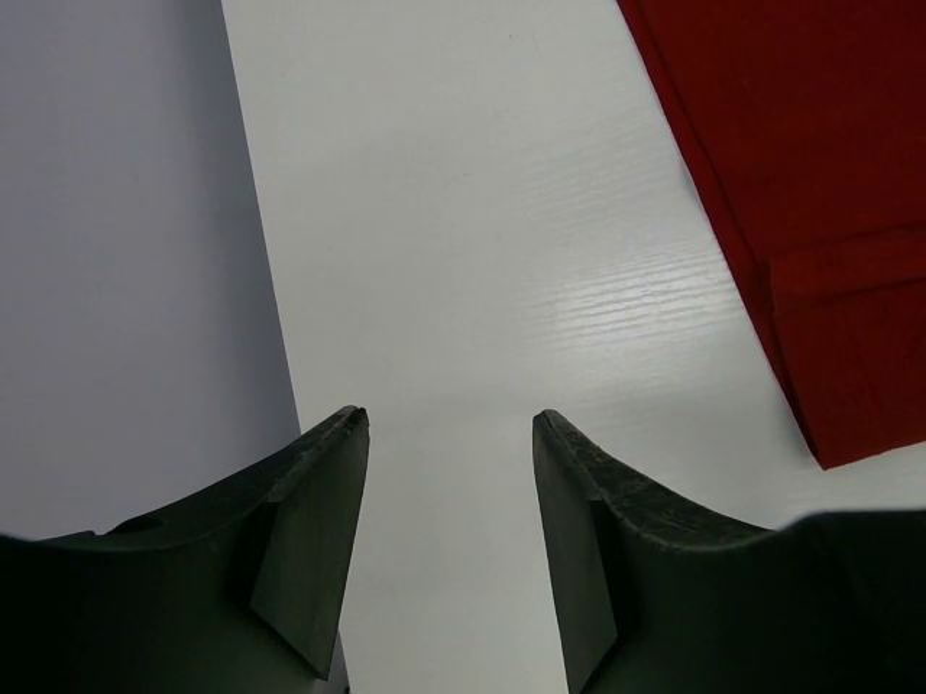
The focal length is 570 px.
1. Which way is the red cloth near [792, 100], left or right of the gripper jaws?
Right.
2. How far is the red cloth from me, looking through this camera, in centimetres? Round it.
24 centimetres.
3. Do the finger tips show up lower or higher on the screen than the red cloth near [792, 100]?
Lower.
